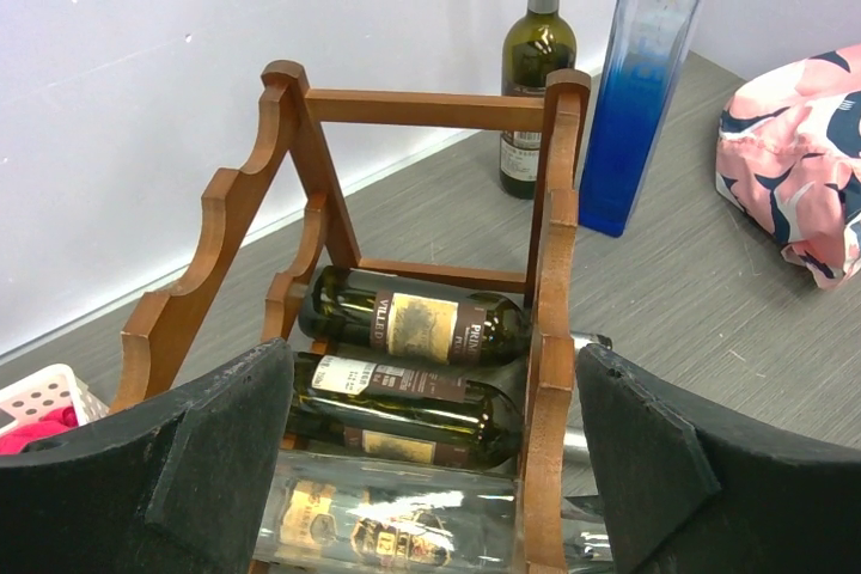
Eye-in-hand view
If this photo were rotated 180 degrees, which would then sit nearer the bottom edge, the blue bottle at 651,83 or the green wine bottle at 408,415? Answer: the blue bottle
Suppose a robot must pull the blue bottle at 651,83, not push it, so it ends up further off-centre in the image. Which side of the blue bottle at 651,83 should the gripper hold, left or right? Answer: right
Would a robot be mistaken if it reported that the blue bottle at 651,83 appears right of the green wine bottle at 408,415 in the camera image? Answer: no
